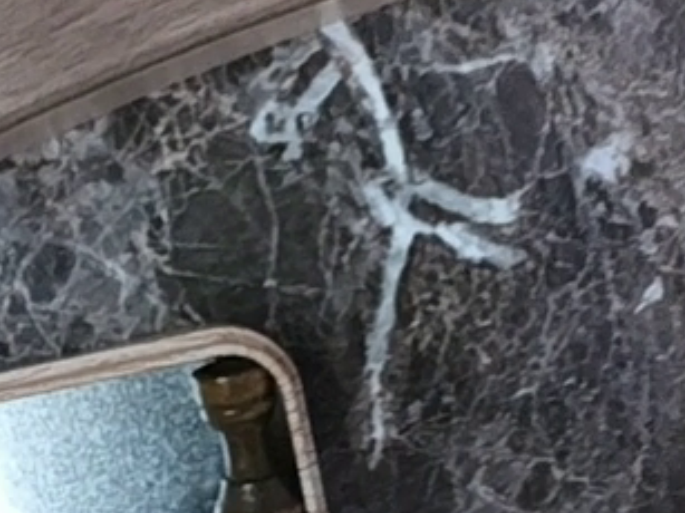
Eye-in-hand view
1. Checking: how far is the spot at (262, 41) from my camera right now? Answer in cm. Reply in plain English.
The z-distance from the camera to the spot at (262, 41) is 12.8 centimeters.
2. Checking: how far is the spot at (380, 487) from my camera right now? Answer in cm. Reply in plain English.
The z-distance from the camera to the spot at (380, 487) is 14.2 centimeters.
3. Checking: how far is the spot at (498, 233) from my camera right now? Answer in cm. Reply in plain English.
The z-distance from the camera to the spot at (498, 233) is 14.8 centimeters.
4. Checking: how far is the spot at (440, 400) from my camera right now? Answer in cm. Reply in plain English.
The z-distance from the camera to the spot at (440, 400) is 14.5 centimeters.
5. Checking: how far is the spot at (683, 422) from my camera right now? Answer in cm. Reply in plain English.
The z-distance from the camera to the spot at (683, 422) is 16.1 centimeters.
